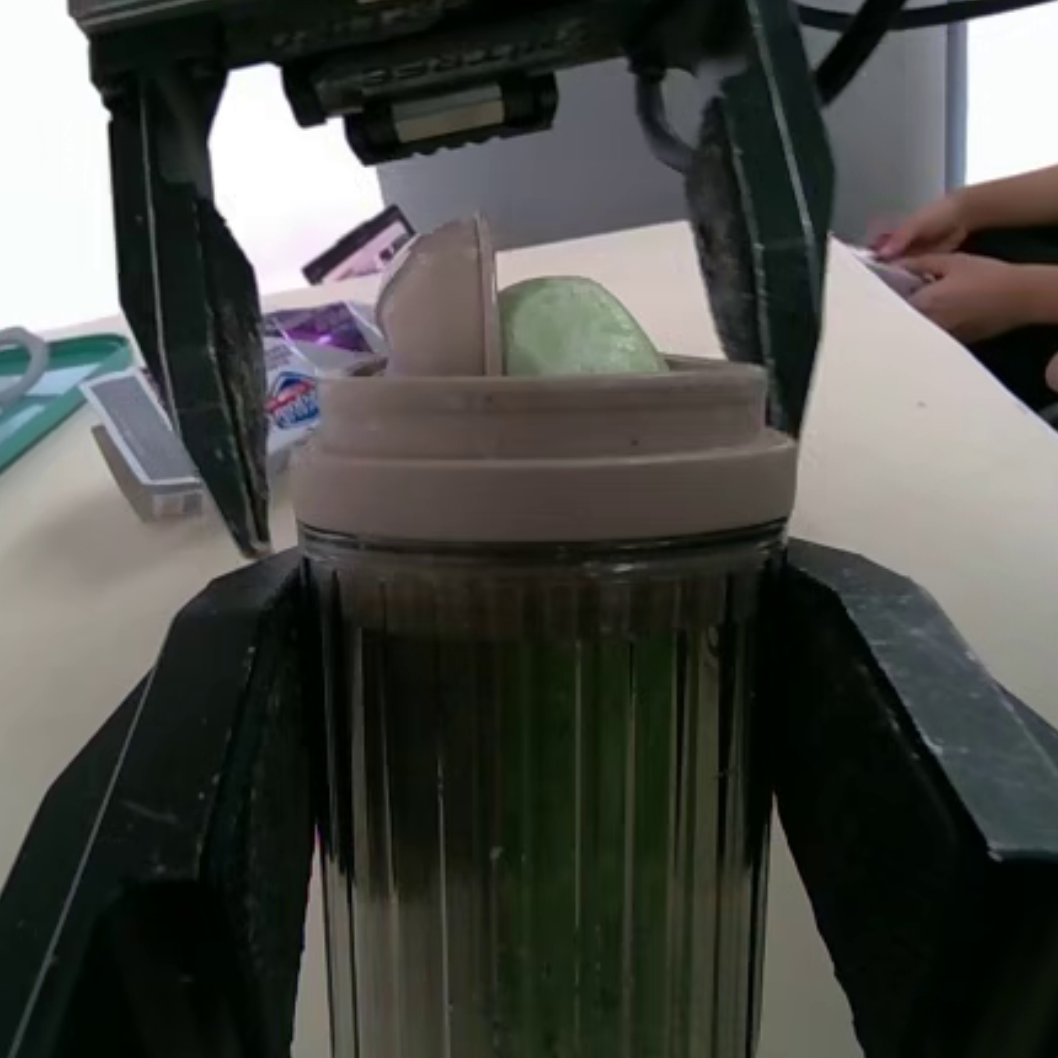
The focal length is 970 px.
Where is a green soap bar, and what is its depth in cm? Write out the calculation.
Position in the image: (562, 323)
Endpoints: (503, 327), (636, 323)
Size in pixels = √((636 − 503)² + (327 − 323)²) = 133 px
Physical size ≈ 1.3 cm
Distance = focal length × physical size ÷ size in pixels = 970 × 1.3 ÷ 133 = 9.5 cm
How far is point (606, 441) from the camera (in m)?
0.07
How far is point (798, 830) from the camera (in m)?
0.08
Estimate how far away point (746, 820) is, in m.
0.08
